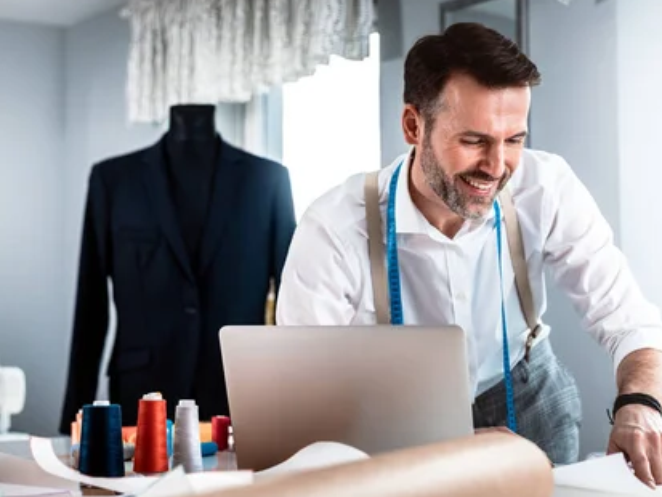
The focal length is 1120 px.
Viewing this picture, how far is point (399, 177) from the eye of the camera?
6.88 ft

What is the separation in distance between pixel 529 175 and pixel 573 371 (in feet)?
3.45

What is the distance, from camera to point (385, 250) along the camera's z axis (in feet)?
6.63

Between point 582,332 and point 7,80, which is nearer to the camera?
point 582,332

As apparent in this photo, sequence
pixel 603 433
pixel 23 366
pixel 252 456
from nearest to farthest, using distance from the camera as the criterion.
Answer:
pixel 252 456
pixel 603 433
pixel 23 366

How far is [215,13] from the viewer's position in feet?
14.5

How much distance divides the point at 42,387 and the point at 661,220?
3664 millimetres

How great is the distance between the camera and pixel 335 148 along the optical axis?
416 cm

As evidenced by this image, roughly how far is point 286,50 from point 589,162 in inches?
57.7

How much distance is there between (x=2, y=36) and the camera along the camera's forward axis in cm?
569

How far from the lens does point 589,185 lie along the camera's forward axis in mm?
2954

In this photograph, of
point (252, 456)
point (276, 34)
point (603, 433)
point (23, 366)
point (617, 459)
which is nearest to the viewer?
point (617, 459)

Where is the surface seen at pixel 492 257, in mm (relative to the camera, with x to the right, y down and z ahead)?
(304, 17, 2096)

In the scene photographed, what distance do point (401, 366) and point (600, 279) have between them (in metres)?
0.83

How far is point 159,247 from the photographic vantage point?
3348mm

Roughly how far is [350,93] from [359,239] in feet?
6.96

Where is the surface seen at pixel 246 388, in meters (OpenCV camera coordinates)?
(-0.10, 0.17, 1.35)

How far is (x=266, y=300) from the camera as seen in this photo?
11.3ft

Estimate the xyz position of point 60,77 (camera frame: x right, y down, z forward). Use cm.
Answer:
(-140, -88, 586)

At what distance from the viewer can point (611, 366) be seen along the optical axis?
9.51ft

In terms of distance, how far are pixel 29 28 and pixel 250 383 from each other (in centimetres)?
481

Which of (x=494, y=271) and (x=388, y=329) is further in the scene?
(x=494, y=271)

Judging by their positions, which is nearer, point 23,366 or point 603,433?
point 603,433
